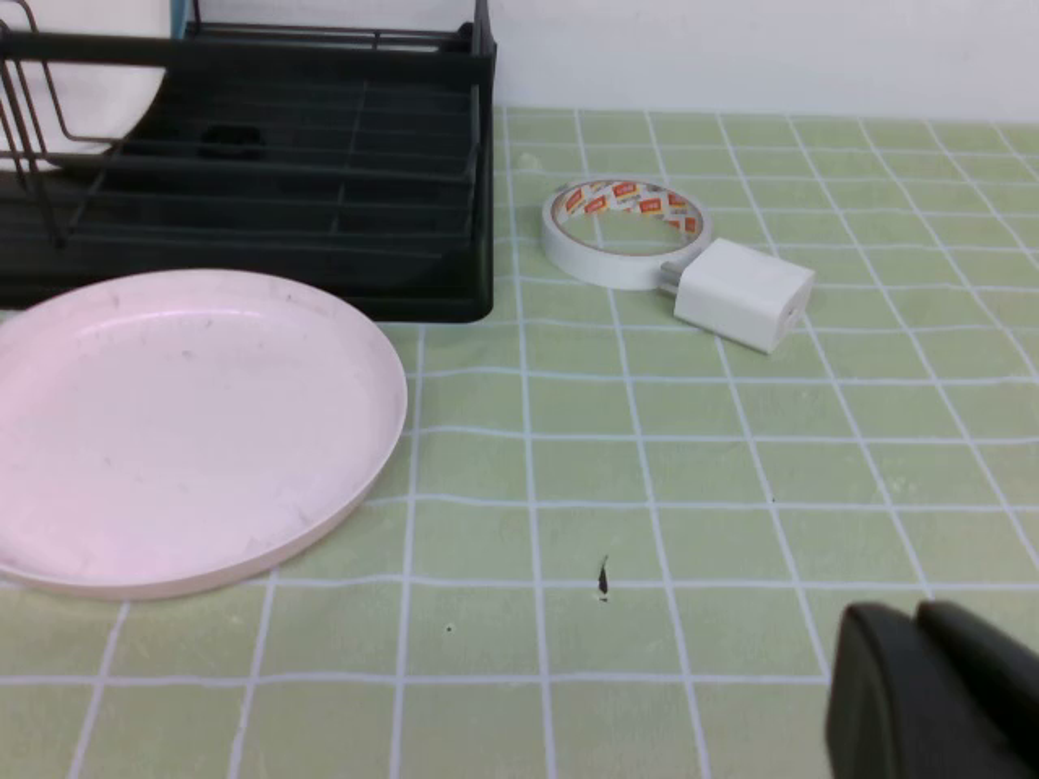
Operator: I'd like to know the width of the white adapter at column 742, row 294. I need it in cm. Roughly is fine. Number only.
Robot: 5
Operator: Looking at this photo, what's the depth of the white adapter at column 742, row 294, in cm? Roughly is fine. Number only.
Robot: 46
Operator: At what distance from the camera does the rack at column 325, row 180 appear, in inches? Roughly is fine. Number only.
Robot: 20
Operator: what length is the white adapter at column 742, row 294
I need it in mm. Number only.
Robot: 71
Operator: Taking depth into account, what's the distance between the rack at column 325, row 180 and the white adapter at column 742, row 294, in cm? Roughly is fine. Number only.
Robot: 22
